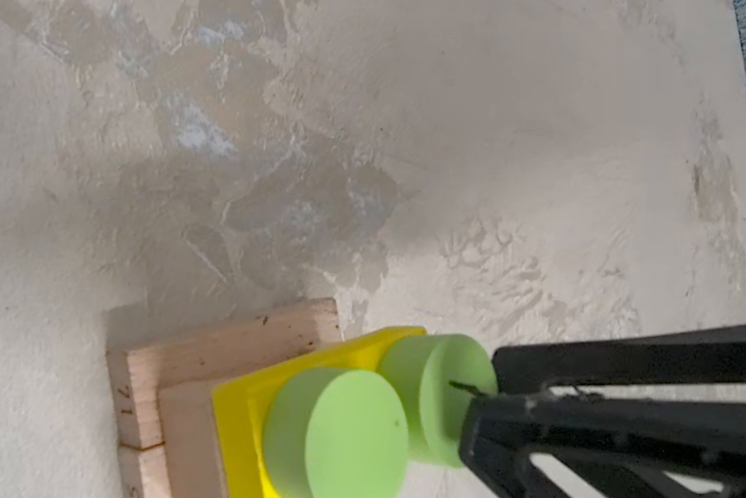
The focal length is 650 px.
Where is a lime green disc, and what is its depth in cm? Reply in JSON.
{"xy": [338, 453], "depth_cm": 13.3}
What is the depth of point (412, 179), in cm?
27.0
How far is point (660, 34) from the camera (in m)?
0.444
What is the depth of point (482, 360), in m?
0.165
